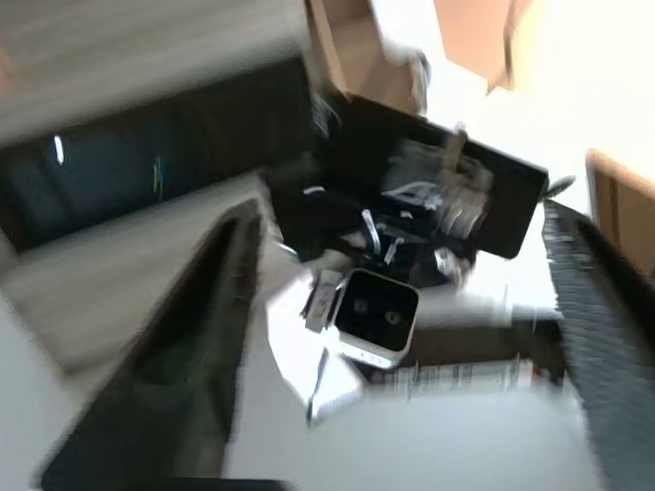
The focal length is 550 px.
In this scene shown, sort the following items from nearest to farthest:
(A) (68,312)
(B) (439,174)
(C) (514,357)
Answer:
(B) (439,174) < (C) (514,357) < (A) (68,312)

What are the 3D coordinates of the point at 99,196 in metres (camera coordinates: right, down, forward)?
(-1.045, -0.225, 2.604)

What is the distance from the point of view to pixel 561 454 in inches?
72.71

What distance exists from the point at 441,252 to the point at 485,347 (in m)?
0.41

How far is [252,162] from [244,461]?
1319mm

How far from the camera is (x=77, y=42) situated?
2.27 metres

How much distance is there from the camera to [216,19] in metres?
2.30

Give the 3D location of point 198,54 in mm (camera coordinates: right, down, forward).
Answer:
(-539, -805, 2356)

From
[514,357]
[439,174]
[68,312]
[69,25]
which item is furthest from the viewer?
[68,312]

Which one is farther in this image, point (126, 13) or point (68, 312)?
point (68, 312)

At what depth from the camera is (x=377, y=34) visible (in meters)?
2.29

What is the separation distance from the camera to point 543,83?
784 mm

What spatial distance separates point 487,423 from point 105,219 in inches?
75.32

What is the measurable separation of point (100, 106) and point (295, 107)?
83.3 cm

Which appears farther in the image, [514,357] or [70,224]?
[70,224]

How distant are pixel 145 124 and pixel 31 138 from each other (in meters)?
0.47

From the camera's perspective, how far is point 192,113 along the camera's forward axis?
249.3cm

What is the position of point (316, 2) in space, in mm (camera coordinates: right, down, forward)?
(-43, -986, 2241)

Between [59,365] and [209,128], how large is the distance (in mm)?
1377

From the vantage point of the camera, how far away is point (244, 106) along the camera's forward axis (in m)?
2.51

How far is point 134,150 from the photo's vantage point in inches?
99.50

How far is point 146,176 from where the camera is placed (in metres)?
2.59

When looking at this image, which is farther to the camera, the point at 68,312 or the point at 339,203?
the point at 68,312
